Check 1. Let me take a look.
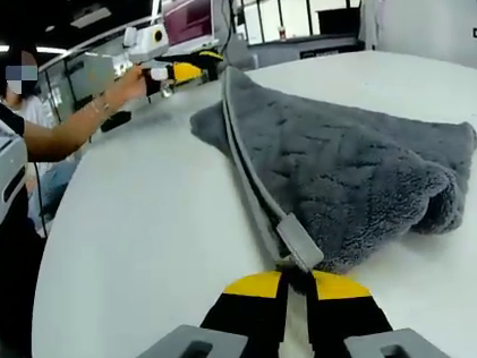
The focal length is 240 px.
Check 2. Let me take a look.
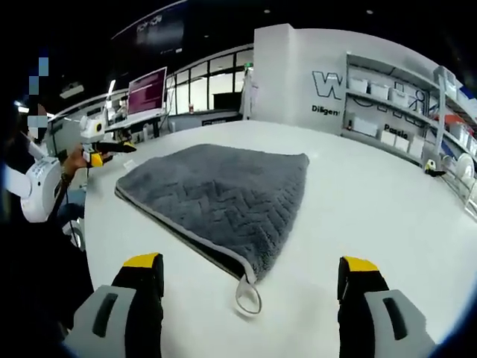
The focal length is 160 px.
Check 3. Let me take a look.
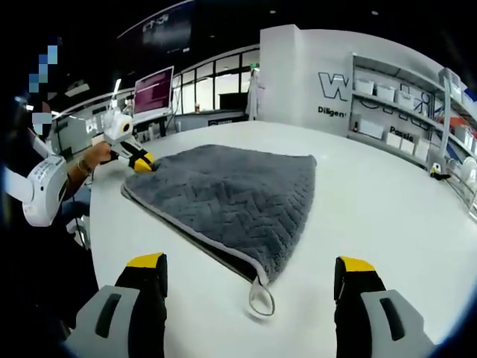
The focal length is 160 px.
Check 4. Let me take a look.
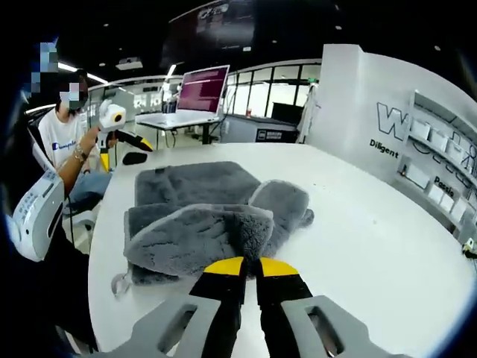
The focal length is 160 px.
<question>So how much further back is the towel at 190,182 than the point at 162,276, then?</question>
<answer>21.4 cm more distance.</answer>
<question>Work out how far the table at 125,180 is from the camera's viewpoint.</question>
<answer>I'd estimate 34.9 cm.</answer>
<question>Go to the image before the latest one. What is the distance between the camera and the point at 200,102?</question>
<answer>459.0 cm, roughly.</answer>
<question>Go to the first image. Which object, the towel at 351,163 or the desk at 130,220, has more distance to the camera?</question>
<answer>The desk is more distant.</answer>
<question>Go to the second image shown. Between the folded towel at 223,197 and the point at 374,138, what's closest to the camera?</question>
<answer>The folded towel at 223,197 is the nearer one.</answer>
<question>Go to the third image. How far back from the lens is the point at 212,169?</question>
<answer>Estimated at 31.7 cm.</answer>
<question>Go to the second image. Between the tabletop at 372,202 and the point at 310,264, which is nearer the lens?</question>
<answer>I'd say the point at 310,264.</answer>
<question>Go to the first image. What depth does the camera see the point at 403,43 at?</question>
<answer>It's about 178.4 cm away.</answer>
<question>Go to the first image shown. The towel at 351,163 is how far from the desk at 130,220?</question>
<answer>Close to 20.6 cm.</answer>
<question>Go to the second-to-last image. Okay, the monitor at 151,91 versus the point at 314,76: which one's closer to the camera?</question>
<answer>I'd say the monitor at 151,91.</answer>
